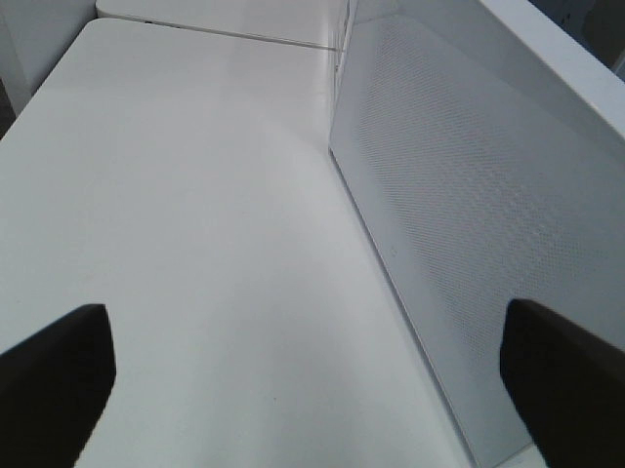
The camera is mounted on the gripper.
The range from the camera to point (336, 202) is 47.6 cm.
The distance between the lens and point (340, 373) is 35.8 cm.
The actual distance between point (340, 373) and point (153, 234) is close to 20.1 cm.
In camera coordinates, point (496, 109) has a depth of 25.8 cm.
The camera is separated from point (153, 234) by 42.6 cm.
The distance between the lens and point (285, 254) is 42.6 cm.
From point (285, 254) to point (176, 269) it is 9.3 cm.
